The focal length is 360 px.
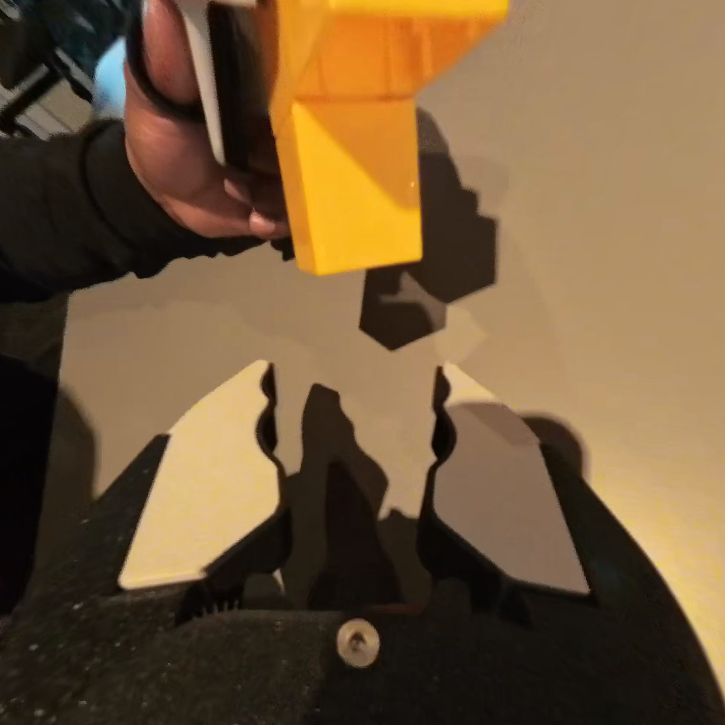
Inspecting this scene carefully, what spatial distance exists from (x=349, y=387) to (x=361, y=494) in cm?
5.0

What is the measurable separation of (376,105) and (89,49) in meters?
5.29

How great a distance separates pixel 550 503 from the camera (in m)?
0.07

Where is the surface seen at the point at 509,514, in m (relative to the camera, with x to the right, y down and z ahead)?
(0.028, 0.030, 0.069)

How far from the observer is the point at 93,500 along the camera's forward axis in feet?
0.73

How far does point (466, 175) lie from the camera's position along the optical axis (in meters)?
0.19

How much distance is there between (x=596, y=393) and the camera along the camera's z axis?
0.13 m

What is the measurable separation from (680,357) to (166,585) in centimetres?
15.9

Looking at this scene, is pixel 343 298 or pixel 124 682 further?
pixel 343 298

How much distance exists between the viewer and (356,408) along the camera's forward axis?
0.557 ft

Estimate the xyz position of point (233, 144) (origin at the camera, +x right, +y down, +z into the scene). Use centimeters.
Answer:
(-4.6, -7.5, 13.3)

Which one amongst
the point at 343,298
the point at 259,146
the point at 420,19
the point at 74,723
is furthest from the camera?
the point at 343,298

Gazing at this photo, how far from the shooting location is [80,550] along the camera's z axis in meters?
0.06

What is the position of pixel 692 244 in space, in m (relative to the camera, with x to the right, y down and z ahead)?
(0.118, -0.041, 0.137)

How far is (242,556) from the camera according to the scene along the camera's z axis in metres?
0.06

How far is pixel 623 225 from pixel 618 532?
13.1 cm

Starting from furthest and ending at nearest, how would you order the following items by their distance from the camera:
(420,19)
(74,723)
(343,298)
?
(343,298), (420,19), (74,723)

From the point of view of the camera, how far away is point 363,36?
0.213 ft

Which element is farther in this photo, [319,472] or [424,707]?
[319,472]

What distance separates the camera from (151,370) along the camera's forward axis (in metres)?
0.25

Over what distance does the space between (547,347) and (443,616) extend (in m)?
0.12

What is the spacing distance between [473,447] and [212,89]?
124mm

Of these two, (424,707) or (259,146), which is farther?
(259,146)
